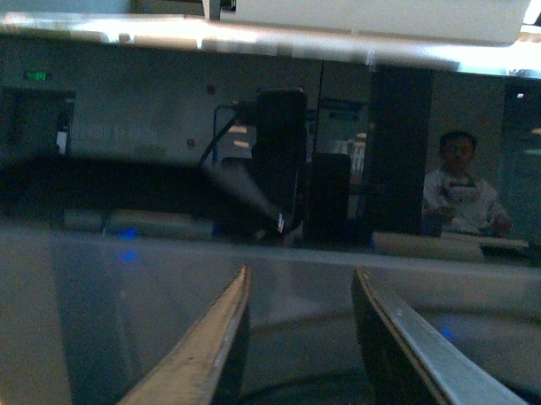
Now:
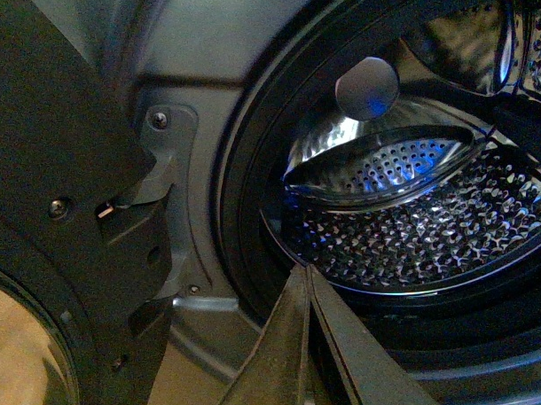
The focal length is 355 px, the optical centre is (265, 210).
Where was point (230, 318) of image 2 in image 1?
out of view
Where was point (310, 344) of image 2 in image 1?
on the gripper
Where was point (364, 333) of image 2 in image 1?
on the gripper
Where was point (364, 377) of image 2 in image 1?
on the gripper
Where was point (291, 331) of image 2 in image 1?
on the gripper
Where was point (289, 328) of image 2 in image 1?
on the gripper
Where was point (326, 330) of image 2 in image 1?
on the gripper
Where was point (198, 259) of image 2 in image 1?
out of view
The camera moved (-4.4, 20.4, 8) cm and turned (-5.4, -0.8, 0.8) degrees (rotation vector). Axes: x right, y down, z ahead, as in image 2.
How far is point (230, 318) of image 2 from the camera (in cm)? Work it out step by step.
In image 1: out of view, so can't triangulate
Estimated depth: about 29.3 cm
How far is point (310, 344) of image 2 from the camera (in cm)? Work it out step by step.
In image 1: it moves with the camera, so can't triangulate
Estimated depth: about 8.2 cm
